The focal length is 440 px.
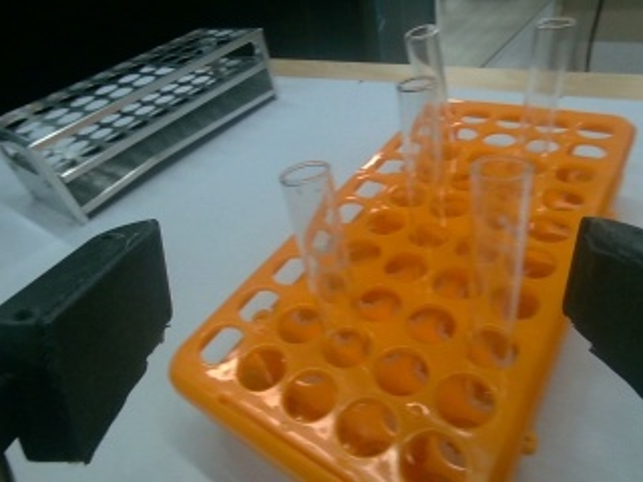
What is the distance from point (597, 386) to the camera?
0.596ft

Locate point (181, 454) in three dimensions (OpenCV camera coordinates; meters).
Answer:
(-0.061, 0.094, 0.193)

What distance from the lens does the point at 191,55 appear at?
40.9 centimetres

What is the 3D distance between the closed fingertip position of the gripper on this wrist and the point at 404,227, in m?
0.10

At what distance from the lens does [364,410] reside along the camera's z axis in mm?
141

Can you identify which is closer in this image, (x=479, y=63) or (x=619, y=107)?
(x=619, y=107)

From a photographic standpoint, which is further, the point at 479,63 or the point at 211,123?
the point at 479,63

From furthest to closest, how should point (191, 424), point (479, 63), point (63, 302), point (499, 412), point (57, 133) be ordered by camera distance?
point (479, 63) > point (57, 133) > point (191, 424) > point (499, 412) > point (63, 302)

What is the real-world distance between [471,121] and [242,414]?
0.708 ft

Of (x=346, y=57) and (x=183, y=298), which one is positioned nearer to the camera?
(x=183, y=298)

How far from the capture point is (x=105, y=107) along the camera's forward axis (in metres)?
0.35

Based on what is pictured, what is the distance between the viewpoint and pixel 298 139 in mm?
399

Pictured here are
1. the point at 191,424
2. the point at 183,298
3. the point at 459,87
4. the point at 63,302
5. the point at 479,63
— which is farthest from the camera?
the point at 479,63

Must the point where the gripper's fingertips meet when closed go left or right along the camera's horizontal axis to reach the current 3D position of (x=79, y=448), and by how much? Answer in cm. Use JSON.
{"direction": "left", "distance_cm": 5.0}

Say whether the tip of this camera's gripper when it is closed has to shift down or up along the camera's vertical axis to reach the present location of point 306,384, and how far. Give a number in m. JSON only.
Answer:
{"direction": "down", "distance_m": 0.044}

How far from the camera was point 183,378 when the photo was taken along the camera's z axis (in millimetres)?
165

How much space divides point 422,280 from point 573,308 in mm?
92

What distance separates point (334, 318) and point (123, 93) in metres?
0.30

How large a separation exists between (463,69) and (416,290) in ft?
1.36

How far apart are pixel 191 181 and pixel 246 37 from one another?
6.37 inches

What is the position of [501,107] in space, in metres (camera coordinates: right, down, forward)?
(0.114, -0.085, 0.272)

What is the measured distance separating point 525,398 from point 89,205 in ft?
1.13

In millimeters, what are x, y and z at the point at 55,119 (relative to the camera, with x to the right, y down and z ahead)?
(-207, -95, 344)

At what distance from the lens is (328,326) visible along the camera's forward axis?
0.17 m

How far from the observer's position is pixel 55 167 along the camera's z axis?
336 mm

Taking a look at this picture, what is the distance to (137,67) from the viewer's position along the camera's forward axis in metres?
0.41

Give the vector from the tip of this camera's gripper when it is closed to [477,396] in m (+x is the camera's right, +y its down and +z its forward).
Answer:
(0.037, 0.043, 0.024)
